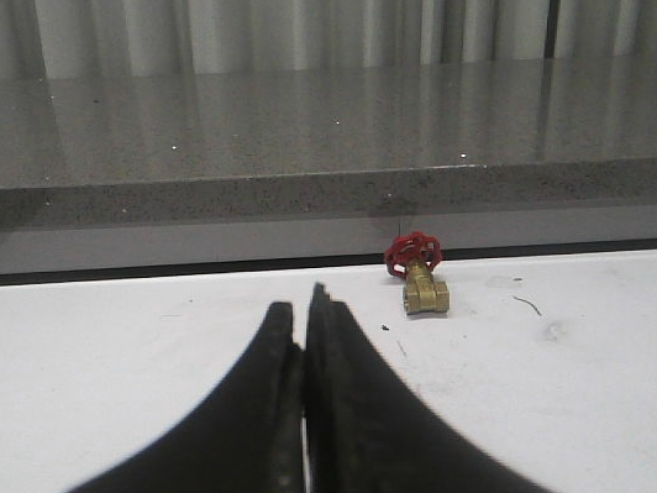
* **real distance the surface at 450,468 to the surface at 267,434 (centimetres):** 2.1
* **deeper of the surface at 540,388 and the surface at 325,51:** surface at 325,51
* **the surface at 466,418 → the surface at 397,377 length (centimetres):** 32.1
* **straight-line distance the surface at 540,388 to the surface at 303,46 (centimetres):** 89.9
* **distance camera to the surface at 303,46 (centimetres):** 115.2
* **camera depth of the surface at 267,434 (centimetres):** 7.5
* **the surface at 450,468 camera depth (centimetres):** 6.9
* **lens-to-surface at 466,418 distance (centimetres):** 39.4
